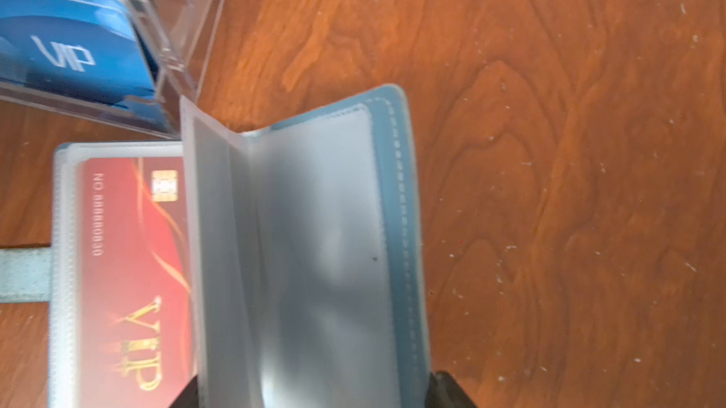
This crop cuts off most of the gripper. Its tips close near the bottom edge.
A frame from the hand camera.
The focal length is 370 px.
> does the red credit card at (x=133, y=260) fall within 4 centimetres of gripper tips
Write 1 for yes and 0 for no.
0
